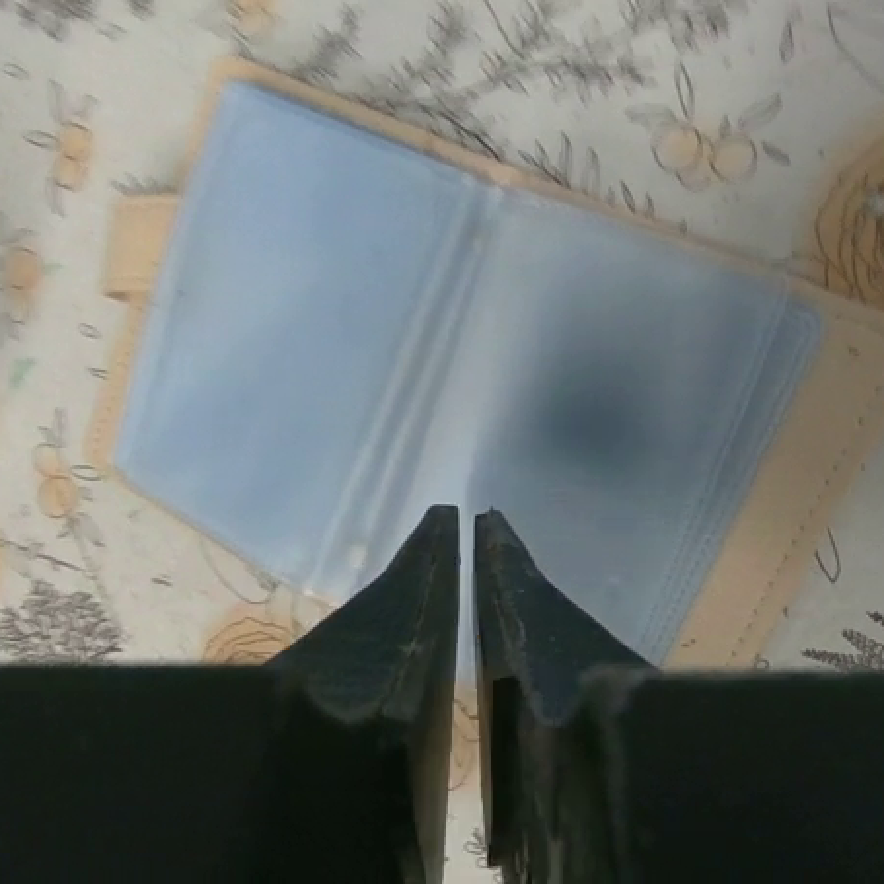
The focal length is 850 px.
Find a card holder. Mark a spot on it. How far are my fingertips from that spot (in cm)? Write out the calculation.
Where the fingertips would meet: pixel (465, 530), depth ≈ 14.9 cm
Card holder: pixel (423, 337), depth ≈ 17.1 cm
Ahead = object depth − fingertip depth = 17.1 − 14.9 = 2.2 cm
Right of the fingertips ≈ -0.9 cm
Down from the fingertips ≈ -3.6 cm
Distance = √(ahead² + right² + down²) = √(2.2² + (-0.9)² + (-3.6)²) = 4.3 cm
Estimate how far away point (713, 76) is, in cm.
15.6
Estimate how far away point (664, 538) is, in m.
0.16
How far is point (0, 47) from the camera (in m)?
0.22
